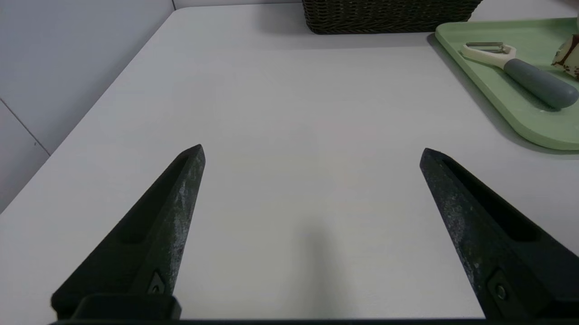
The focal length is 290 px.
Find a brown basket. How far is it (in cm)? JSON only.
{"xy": [334, 16], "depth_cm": 41.1}
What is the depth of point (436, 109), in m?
0.289
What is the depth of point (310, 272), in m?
0.177
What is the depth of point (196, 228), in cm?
20.3
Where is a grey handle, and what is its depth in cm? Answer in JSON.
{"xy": [549, 88], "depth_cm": 27.7}
